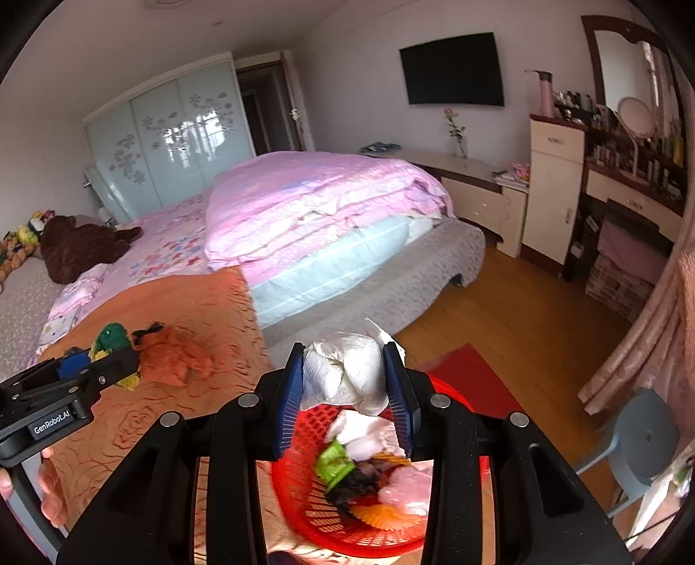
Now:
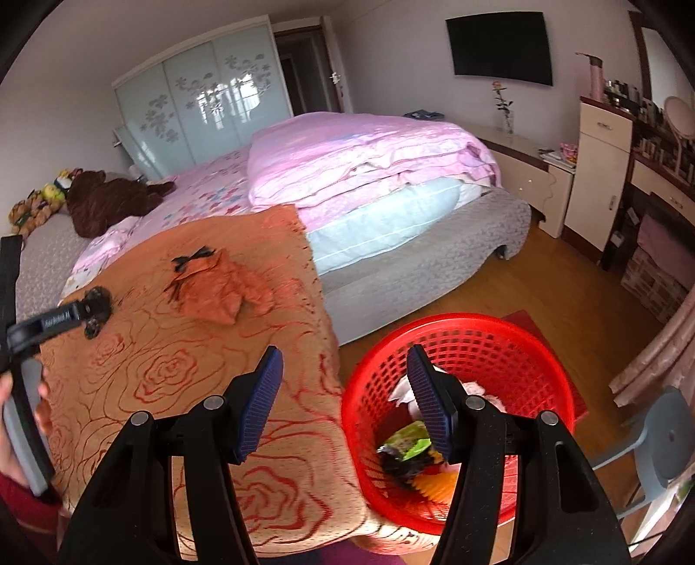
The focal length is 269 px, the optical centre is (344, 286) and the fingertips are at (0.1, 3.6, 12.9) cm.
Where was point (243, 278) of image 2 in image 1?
[187, 350]
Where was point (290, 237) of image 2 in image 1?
[232, 302]
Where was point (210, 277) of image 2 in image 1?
[161, 348]
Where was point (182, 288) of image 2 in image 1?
[142, 356]
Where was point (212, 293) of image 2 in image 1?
[164, 362]
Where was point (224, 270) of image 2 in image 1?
[172, 343]
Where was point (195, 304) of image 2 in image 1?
[152, 370]
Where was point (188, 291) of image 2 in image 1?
[146, 359]
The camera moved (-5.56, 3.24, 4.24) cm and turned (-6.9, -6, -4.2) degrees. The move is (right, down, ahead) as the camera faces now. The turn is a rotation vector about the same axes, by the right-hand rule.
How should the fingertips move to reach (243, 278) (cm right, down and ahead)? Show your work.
Match in image 1: (187, 350)
Lens distortion: too large to triangulate
Estimated depth ≈ 22.4 cm
Right of the camera ≈ -8.9 cm
Down from the camera ≈ -0.7 cm
Offset = (right, down, depth) - fingertips = (-8.9, -0.7, 22.4) - (0.1, 3.6, 12.9) = (-9.0, -4.3, 9.5) cm
Between the fingers? no
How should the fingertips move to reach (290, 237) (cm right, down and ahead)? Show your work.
Match in image 1: (232, 302)
Lens distortion: too large to triangulate
Estimated depth ≈ 34.6 cm
Right of the camera ≈ -7.1 cm
Down from the camera ≈ -6.5 cm
Offset = (right, down, depth) - fingertips = (-7.1, -6.5, 34.6) - (0.1, 3.6, 12.9) = (-7.2, -10.1, 21.7) cm
Between the fingers? no
